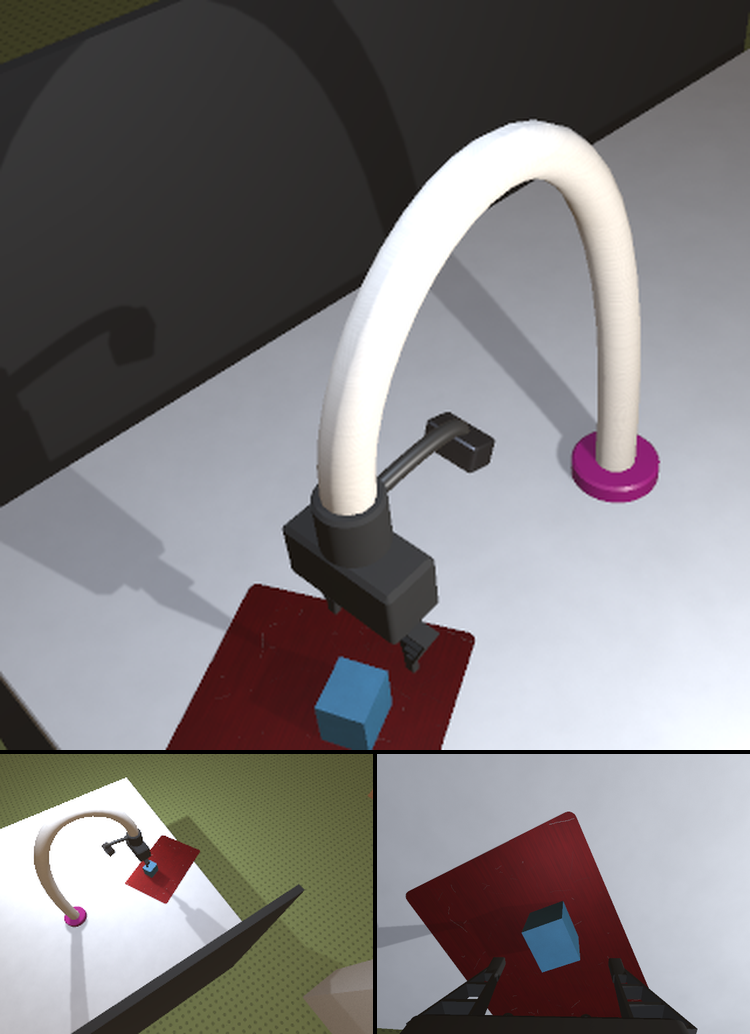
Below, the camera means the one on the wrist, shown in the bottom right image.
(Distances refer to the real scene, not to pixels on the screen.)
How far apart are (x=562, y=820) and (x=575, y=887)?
76 millimetres

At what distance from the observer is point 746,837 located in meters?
0.230

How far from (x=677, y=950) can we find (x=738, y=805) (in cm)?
17.8

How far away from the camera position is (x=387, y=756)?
0.213 meters

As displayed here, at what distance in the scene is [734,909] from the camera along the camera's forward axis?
0.257m

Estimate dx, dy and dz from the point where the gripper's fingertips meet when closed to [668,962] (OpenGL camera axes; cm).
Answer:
(14.5, -4.0, -12.3)

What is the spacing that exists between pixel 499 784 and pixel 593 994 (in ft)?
0.959

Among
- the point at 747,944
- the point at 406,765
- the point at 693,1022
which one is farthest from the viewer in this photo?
the point at 693,1022

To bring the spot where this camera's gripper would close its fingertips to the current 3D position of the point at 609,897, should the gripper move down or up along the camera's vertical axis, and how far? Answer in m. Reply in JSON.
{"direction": "up", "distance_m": 0.047}

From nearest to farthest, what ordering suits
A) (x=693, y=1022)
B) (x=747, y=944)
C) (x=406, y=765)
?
(x=406, y=765) < (x=747, y=944) < (x=693, y=1022)

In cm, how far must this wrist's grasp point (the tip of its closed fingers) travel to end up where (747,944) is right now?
26.7

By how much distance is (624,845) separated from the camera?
9.29 inches

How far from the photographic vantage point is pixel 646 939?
0.896 feet

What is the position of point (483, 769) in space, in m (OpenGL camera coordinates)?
(-0.081, 0.126, -0.215)

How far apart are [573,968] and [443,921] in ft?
0.592

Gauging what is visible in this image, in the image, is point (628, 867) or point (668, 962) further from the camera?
point (668, 962)

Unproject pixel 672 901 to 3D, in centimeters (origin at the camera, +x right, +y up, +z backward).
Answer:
(13.2, -0.9, -25.6)

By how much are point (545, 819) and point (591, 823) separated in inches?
1.99

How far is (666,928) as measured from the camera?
26.8cm

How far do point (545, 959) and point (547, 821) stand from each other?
14.8 cm

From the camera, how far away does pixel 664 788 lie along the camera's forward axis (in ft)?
0.711

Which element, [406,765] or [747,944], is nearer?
[406,765]

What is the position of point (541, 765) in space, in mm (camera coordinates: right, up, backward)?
(-22, 129, -212)

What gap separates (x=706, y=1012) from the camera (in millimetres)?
310

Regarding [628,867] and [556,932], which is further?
[628,867]

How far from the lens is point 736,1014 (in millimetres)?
310

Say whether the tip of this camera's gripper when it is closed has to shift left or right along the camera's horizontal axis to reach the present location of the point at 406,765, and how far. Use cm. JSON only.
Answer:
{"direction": "left", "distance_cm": 15.4}
